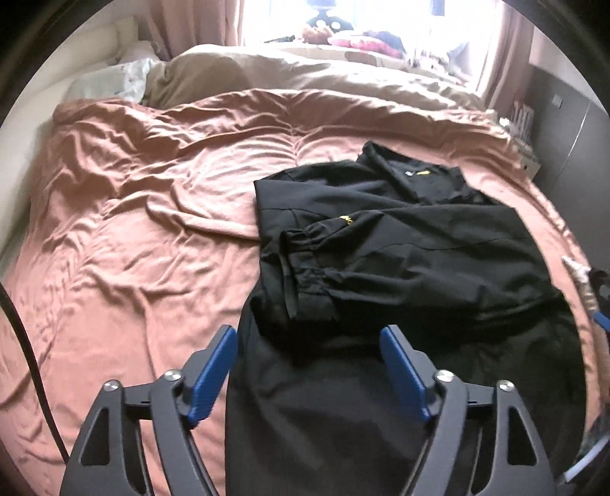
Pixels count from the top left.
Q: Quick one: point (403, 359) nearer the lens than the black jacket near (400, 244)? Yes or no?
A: yes
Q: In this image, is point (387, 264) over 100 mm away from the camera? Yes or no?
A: yes
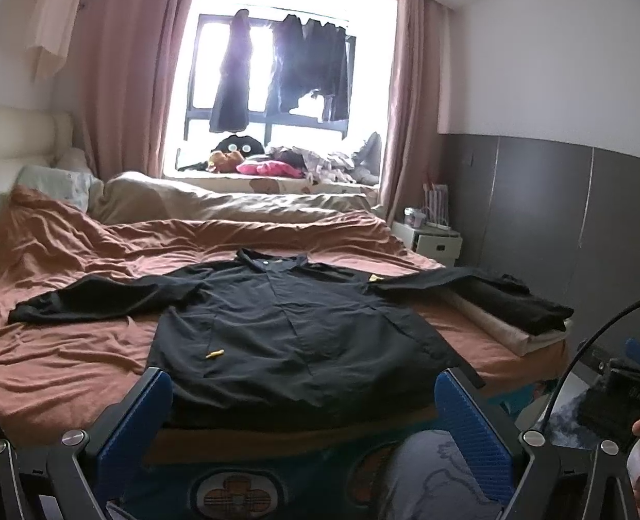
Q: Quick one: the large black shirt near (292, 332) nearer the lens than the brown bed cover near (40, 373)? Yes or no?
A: no
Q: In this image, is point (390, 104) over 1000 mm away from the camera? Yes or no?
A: yes
